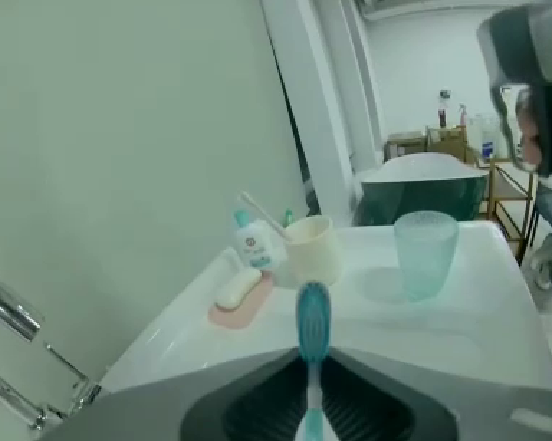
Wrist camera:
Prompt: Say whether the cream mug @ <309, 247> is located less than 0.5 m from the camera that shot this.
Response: yes

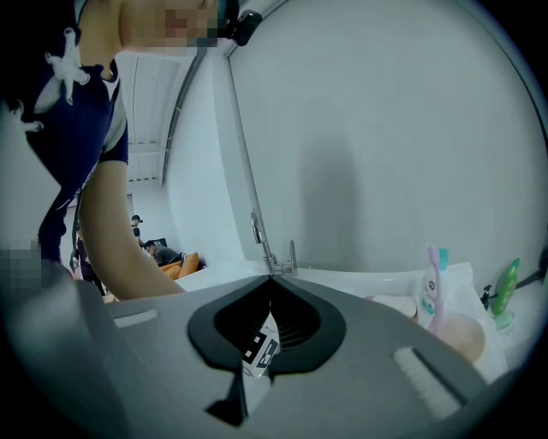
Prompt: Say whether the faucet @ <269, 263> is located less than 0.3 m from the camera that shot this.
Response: no

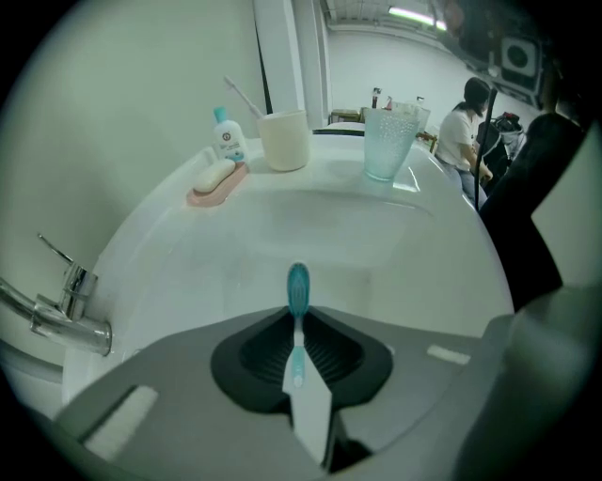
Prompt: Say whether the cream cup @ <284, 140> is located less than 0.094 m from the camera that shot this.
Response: no

